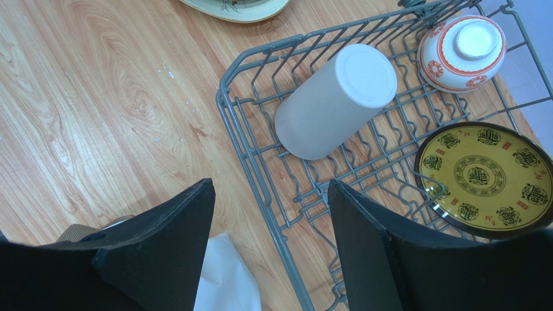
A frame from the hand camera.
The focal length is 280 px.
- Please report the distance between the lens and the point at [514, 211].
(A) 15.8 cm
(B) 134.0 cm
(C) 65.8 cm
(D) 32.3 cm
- (D)
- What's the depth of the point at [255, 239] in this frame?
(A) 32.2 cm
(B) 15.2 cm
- (A)
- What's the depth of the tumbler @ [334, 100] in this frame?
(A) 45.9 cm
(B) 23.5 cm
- (B)
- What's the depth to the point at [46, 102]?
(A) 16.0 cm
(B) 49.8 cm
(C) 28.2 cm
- (C)
